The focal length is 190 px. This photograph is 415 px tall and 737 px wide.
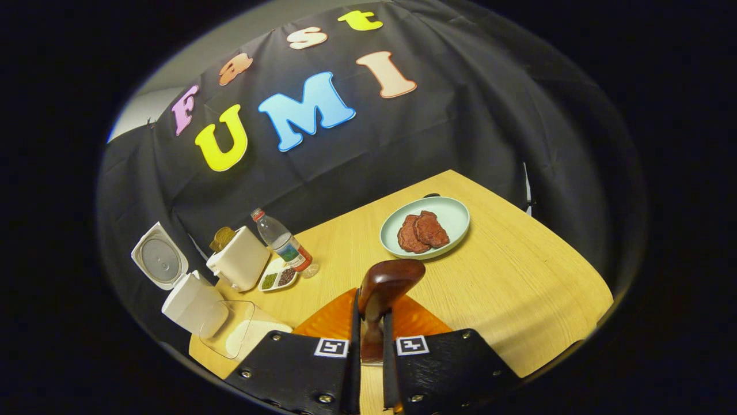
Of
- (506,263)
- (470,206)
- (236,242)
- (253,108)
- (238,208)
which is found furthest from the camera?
(238,208)

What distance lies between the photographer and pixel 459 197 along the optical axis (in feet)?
1.507

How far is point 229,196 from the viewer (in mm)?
691

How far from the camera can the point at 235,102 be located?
0.524 metres

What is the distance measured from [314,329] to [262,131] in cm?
80.4

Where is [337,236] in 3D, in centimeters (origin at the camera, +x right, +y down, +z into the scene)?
(-9.8, 8.9, 55.1)

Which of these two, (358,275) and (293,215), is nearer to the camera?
(358,275)

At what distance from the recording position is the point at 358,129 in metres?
0.631

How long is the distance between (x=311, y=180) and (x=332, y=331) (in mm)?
695

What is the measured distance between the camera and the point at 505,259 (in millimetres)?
238

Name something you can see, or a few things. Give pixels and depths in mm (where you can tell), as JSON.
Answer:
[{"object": "dark wooden spoon", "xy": [391, 278]}, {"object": "pale green plate", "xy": [446, 210], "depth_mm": 408}, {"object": "rice cooker", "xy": [190, 301]}, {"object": "white toaster", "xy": [242, 265], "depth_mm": 453}, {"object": "water bottle", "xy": [285, 245]}]

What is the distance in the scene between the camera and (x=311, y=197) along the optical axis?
736 mm

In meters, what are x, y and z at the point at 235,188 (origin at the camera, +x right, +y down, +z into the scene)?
(-0.618, -0.115, 0.683)

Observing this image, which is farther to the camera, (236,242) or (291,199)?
(291,199)

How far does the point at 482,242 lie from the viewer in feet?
0.970

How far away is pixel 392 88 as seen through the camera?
55.4 cm

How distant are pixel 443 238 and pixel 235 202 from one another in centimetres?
86.9

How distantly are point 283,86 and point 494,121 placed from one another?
84.2 centimetres
